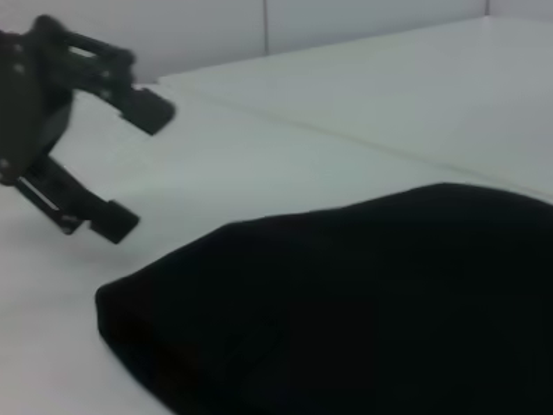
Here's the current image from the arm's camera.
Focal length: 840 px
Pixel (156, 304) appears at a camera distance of 0.396 meters.
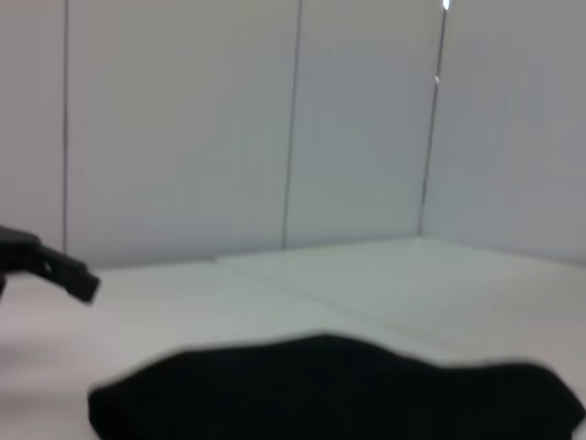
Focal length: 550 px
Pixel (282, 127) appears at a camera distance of 1.004 meters.
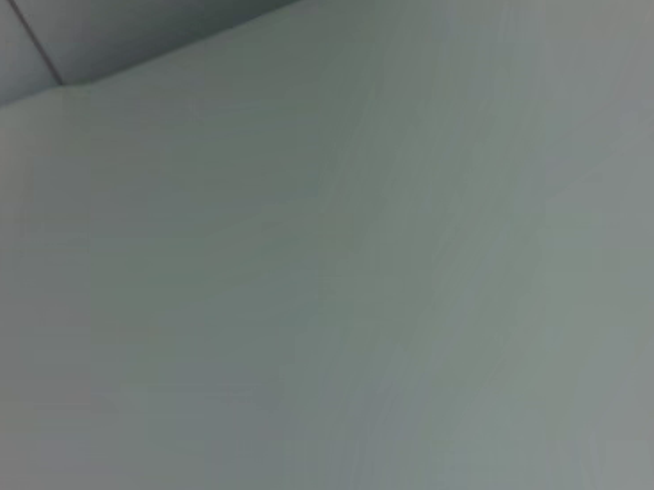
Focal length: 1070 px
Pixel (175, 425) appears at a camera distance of 0.448 meters.
